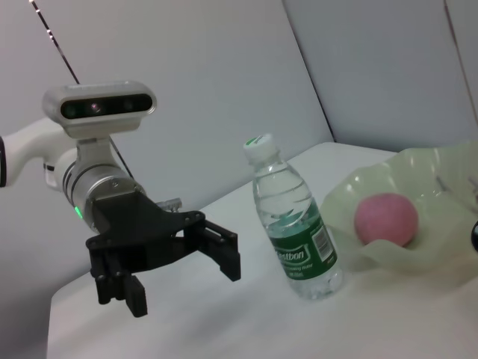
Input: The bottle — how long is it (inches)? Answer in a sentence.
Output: It's about 7.2 inches long.
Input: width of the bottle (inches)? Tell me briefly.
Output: 2.3 inches
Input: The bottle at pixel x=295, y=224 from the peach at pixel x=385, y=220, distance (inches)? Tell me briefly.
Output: Just about 3.9 inches.
